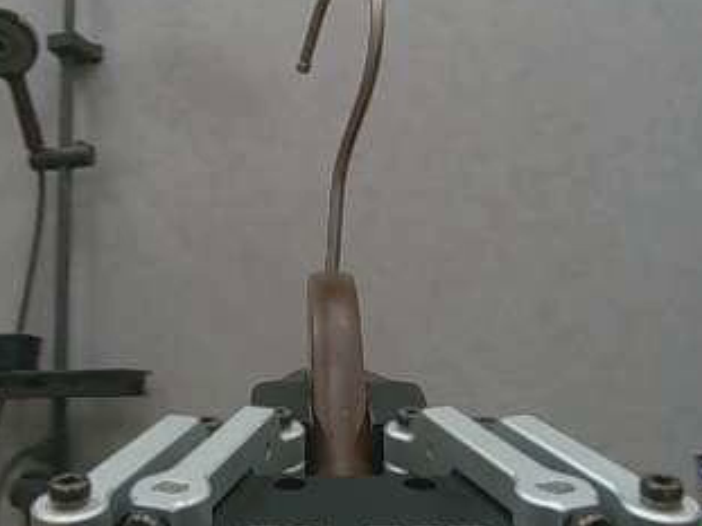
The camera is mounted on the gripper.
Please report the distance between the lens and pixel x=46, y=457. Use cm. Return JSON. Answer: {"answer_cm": 109.7}
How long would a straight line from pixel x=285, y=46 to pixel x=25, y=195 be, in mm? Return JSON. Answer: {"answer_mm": 463}
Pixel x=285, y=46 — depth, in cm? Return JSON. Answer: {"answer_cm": 111.8}
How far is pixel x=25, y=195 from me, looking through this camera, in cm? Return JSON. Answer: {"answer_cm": 116.7}
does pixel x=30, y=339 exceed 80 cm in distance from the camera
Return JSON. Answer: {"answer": true}
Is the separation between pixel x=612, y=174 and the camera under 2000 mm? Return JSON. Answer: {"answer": true}
